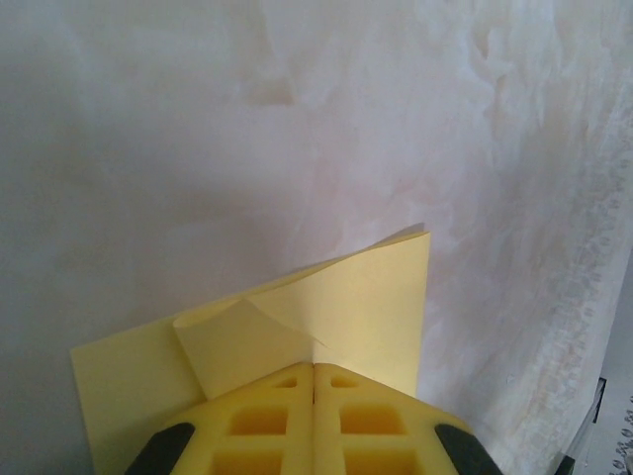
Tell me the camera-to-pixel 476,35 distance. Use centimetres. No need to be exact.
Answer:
12cm
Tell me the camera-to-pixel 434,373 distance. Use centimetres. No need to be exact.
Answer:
15cm
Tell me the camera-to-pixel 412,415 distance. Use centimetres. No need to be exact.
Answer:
7cm
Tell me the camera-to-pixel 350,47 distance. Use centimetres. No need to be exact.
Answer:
8cm
